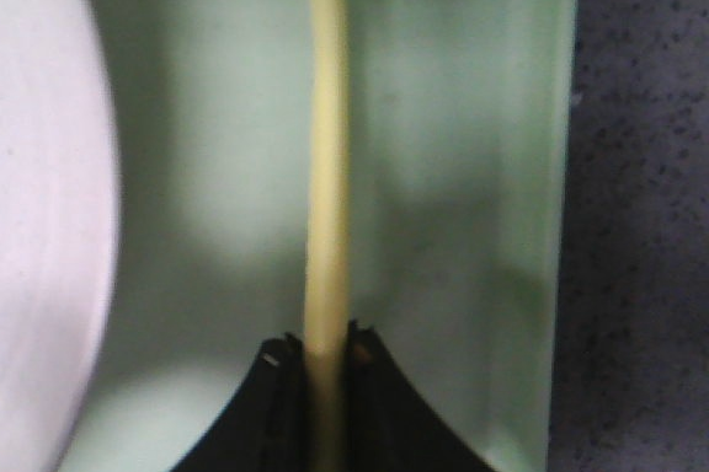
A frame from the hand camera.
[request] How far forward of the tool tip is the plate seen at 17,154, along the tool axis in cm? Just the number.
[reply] 2.1
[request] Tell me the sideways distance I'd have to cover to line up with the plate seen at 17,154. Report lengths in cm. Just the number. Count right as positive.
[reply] -6.2
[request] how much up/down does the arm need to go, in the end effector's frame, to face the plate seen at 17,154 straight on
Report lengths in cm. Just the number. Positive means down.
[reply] -4.0
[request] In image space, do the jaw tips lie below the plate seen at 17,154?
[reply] yes
